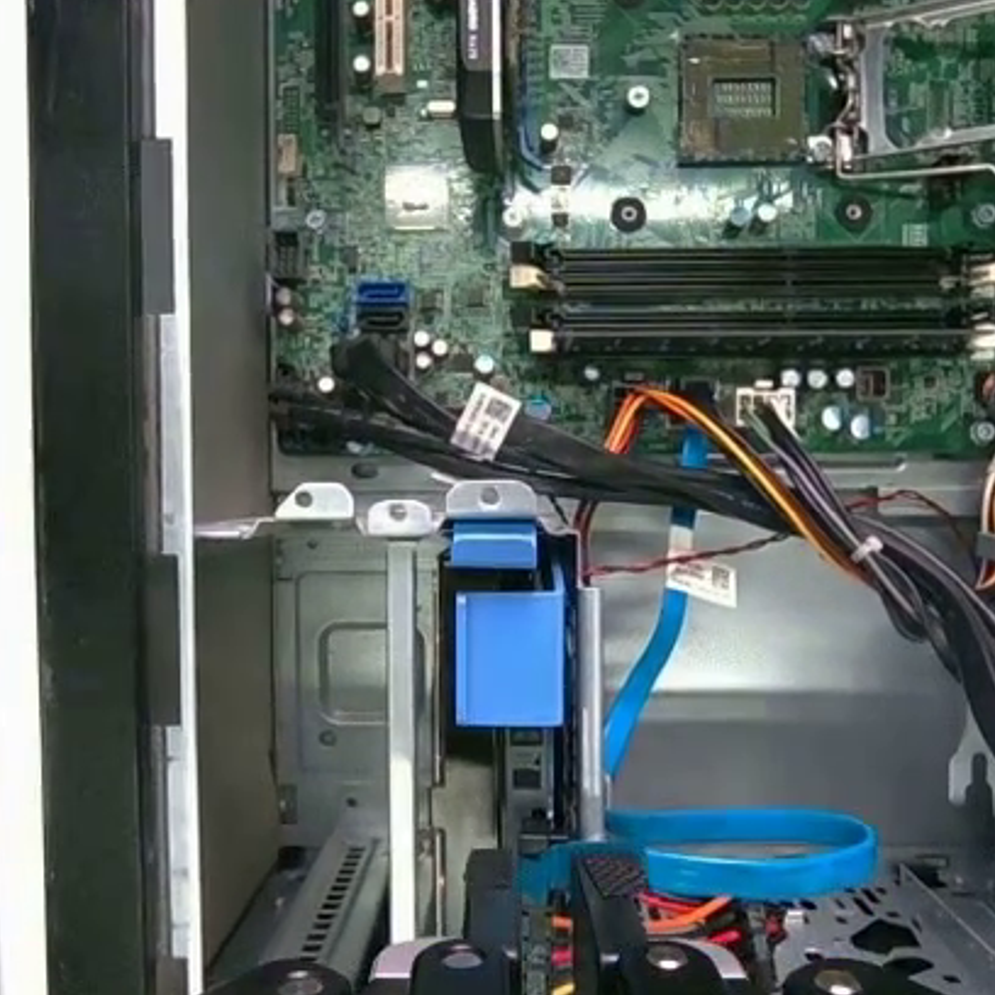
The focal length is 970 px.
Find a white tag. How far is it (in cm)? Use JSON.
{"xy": [488, 413], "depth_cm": 25.5}
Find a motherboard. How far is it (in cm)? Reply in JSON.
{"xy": [554, 181], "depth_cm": 32.3}
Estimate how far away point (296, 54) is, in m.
0.324
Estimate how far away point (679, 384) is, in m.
0.316
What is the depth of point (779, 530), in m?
0.279
